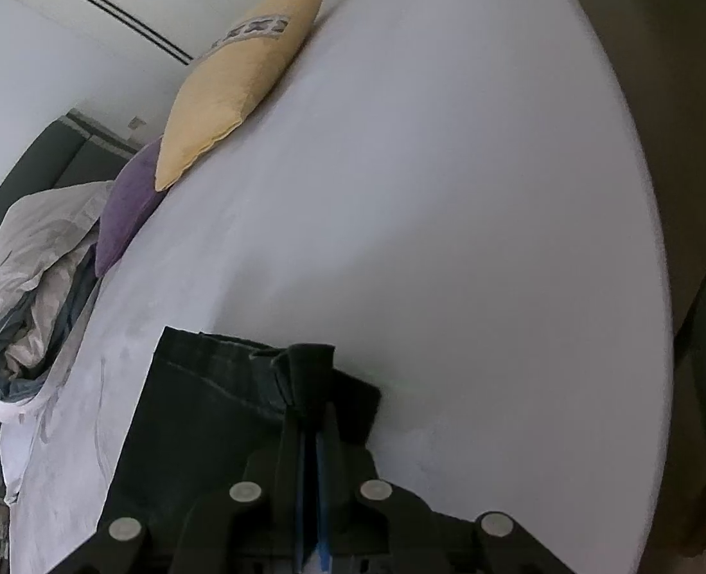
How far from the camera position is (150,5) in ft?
4.799

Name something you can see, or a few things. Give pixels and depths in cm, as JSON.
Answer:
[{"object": "bundled duvet", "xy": [44, 276], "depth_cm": 83.5}]

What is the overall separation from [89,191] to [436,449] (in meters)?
1.280

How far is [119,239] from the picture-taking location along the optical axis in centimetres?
80.1

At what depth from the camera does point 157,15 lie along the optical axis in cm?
152.2

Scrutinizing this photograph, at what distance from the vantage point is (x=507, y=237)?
131 millimetres

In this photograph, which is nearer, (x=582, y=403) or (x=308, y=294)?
(x=582, y=403)

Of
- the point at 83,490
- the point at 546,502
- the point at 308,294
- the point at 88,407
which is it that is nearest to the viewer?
the point at 546,502

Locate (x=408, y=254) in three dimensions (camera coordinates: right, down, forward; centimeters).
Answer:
(2.3, -1.3, 16.1)

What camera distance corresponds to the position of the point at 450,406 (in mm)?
118

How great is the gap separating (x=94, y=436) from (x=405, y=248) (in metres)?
0.427

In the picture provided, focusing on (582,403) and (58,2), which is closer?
(582,403)

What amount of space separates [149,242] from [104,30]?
193.2 centimetres

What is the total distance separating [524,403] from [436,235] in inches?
3.03

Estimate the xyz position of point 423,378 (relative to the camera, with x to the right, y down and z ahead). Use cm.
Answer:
(2.4, 3.0, 13.0)

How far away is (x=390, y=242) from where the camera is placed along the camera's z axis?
0.172 metres

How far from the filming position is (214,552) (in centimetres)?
5.5

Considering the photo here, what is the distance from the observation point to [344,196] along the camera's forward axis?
0.218 m
